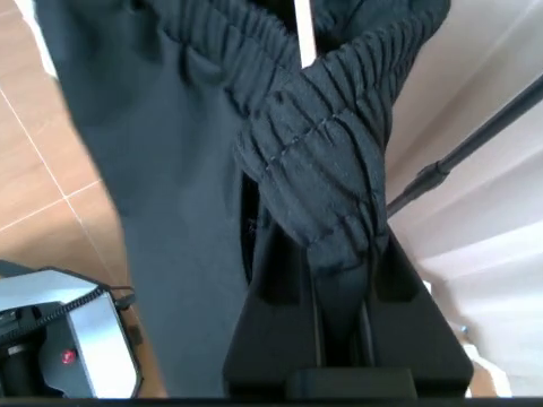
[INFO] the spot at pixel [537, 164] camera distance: 68cm
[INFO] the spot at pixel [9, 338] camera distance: 89cm
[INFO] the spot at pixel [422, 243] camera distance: 111cm
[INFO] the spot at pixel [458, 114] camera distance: 78cm
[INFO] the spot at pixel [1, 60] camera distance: 140cm
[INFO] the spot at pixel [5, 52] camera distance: 142cm
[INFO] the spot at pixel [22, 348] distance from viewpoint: 89cm
